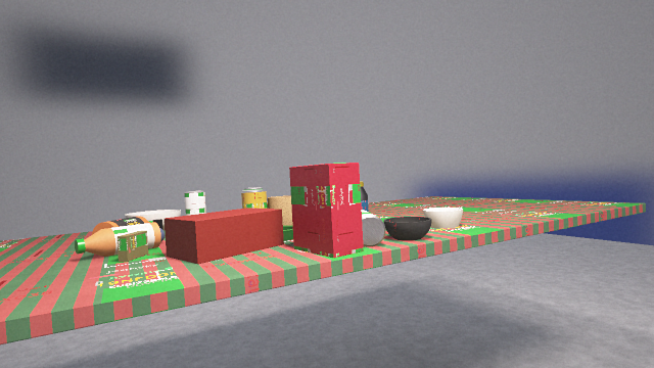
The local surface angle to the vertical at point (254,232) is 0°.
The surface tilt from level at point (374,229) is 90°.
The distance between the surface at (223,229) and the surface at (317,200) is 19.5 cm.
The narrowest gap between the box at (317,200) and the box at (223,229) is 6.2 cm.
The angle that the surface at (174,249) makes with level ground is 90°.
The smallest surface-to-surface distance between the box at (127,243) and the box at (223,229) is 6.2 cm.
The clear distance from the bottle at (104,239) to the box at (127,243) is 2.1 cm.
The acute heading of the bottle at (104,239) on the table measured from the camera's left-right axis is 46°.
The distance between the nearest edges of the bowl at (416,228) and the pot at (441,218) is 8.8 cm.
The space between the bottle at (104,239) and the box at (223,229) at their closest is 10.7 cm.
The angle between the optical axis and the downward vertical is 89°.
